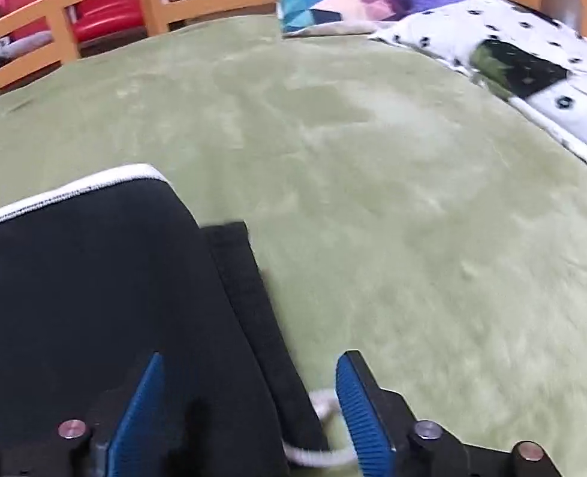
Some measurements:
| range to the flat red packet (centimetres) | No flat red packet in this image |
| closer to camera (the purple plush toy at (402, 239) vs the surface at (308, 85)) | No purple plush toy in view |
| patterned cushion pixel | (333, 2) |
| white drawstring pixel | (320, 459) |
